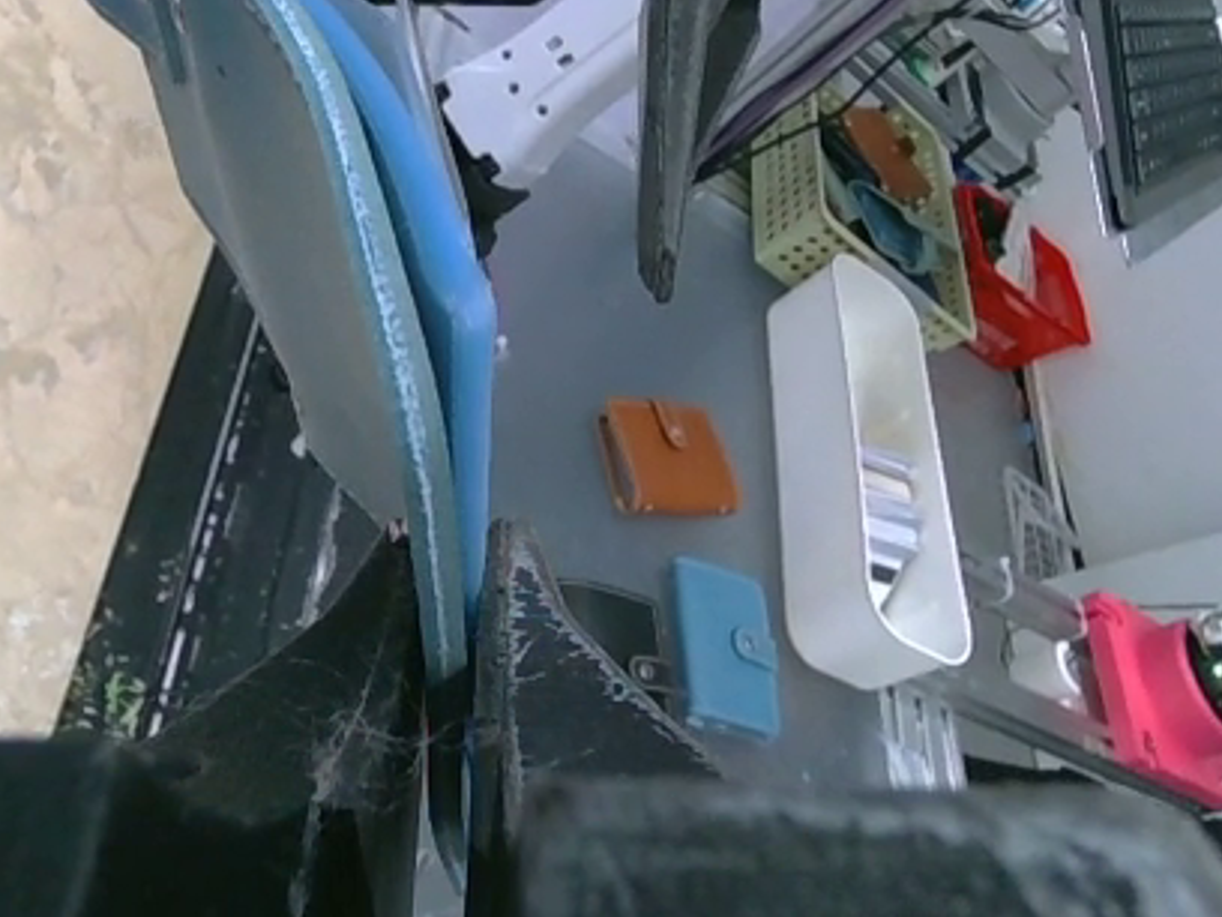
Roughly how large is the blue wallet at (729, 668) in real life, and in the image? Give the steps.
Actual span ≈ 10.6 cm
Edge pixels: (718, 566), (736, 733)
Span in the image = √((736 - 718)² + (733 - 566)²) = 168 px
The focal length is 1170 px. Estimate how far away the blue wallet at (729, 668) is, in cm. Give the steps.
Depth = focal length · actual span / span in the image = 1170 · 10.6 / 168 = 73.8 cm
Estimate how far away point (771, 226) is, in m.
1.008
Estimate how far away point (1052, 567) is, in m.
2.815
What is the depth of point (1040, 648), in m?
0.982
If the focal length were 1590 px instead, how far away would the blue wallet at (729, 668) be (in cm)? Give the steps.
Depth = focal length · actual span / span in the image = 1590 · 10.6 / 168 = 100.3 cm
